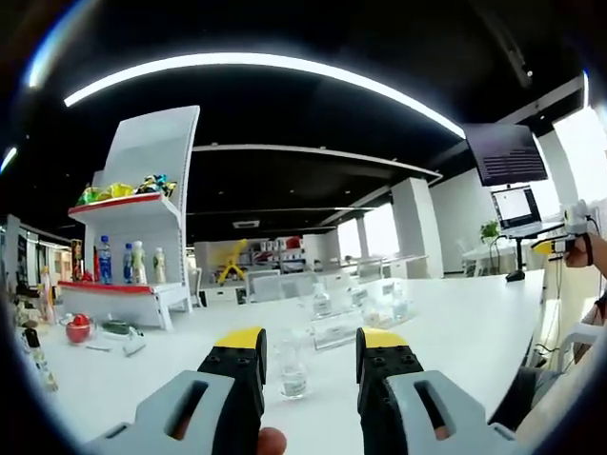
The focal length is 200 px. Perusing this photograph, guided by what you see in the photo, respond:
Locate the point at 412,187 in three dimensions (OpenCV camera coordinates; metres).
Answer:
(2.545, -0.943, 4.190)

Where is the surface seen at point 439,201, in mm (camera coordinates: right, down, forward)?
(3849, -763, 4739)

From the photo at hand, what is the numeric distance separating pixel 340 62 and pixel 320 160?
211.2 centimetres

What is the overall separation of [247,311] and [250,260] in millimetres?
5251

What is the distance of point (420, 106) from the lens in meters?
1.830

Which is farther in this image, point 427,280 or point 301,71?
point 301,71

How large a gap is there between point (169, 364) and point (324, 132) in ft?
10.897

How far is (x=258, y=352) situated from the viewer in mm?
87

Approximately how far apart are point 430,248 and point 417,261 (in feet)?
1.399

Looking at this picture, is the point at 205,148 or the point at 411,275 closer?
the point at 205,148

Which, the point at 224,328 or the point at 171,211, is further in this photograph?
the point at 171,211

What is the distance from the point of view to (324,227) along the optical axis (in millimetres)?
6236

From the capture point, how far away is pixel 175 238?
35.79 inches

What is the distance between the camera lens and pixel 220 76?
169.5cm

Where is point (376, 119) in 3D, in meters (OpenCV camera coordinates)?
(1.134, -1.704, 2.687)

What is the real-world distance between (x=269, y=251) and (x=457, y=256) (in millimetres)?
5447

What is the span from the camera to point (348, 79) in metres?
1.532

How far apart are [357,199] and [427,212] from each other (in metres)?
2.196

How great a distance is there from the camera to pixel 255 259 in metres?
5.935

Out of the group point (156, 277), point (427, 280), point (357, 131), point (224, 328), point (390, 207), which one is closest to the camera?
point (224, 328)

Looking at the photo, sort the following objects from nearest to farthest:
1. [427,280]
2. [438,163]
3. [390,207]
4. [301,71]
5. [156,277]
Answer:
[156,277] < [427,280] < [301,71] < [438,163] < [390,207]

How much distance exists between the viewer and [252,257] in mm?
5949

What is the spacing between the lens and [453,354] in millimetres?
236
